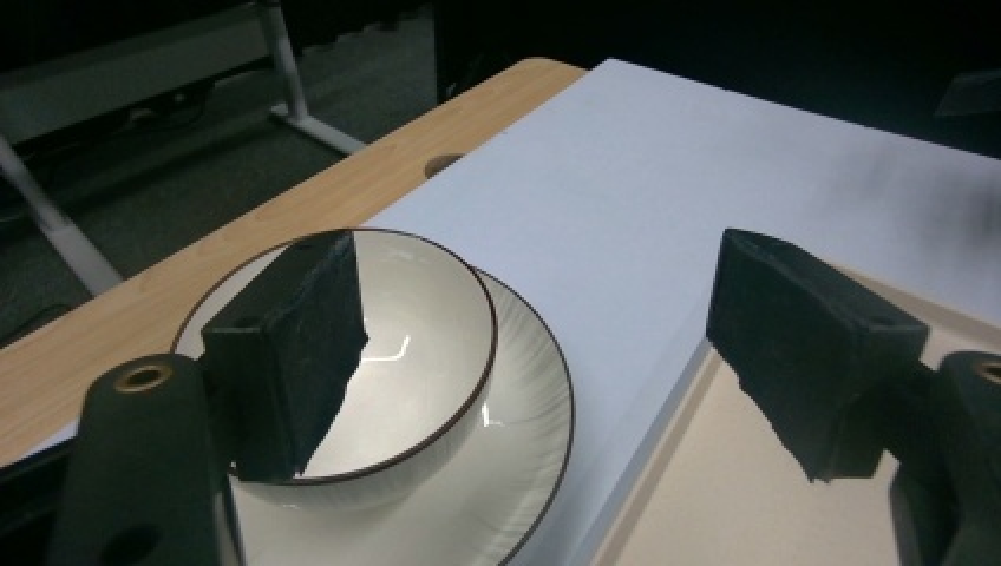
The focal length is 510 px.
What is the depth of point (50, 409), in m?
0.26
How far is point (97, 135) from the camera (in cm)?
167.8
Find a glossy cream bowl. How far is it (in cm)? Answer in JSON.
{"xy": [404, 423], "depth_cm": 23.1}
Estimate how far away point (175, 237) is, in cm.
137.7
